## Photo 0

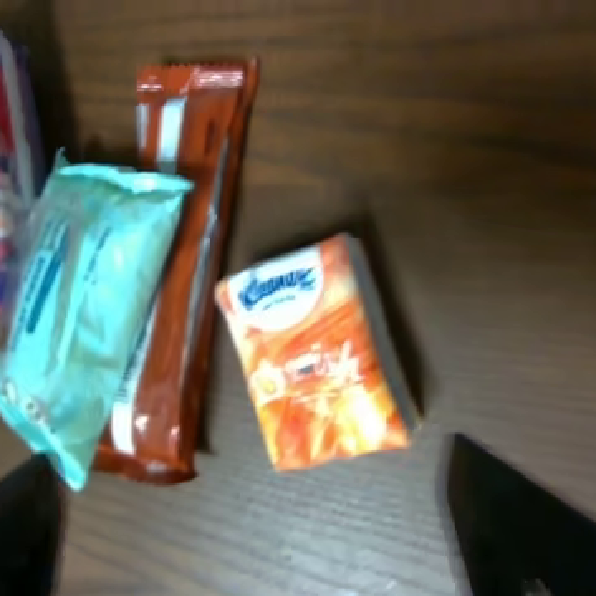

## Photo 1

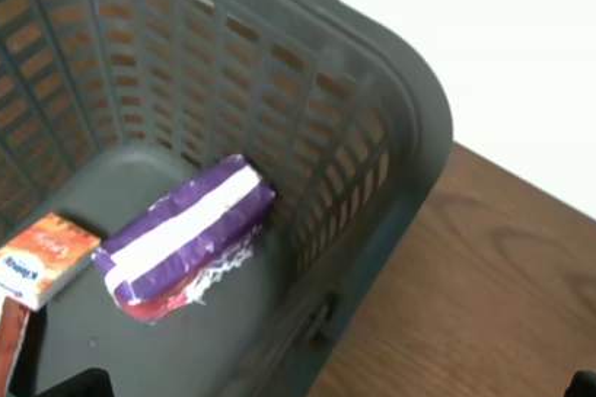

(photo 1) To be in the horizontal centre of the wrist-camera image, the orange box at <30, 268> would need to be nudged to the right.
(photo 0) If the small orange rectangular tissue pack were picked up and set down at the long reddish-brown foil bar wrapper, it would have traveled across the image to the left.
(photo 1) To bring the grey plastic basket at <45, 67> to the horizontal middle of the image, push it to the right.
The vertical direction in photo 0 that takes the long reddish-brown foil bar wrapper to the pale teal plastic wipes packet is down.
